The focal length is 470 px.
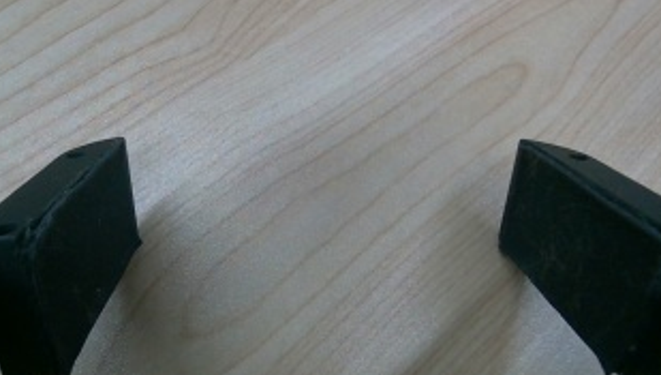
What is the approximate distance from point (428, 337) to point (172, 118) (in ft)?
0.250

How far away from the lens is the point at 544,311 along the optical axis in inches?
3.96

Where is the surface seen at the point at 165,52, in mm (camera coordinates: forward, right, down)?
(117, -43, -35)

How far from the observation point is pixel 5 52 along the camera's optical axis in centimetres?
11.3

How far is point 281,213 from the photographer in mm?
103

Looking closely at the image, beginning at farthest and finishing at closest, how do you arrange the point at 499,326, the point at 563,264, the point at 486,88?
1. the point at 486,88
2. the point at 499,326
3. the point at 563,264

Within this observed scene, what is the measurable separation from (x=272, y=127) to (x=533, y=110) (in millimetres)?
66

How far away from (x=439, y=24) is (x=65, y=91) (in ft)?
0.327

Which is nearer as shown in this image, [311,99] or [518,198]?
[518,198]

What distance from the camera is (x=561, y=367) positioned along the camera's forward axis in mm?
96

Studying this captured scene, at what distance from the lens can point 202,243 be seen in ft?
0.325

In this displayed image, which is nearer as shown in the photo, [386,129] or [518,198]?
[518,198]

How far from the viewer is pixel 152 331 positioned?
0.091 m

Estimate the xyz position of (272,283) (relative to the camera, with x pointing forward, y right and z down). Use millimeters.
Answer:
(97, -12, 20)

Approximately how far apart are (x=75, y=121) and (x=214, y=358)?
0.066m

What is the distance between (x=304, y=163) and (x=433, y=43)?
5.0cm

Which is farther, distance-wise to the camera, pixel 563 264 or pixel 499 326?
pixel 499 326

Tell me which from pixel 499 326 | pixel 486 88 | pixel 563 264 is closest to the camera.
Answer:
pixel 563 264

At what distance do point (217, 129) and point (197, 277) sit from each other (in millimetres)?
36

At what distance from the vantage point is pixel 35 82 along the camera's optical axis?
0.362 ft

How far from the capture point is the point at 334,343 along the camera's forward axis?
9.4 cm

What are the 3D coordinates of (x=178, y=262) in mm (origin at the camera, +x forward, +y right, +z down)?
(97, -33, 16)

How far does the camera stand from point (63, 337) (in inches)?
2.33
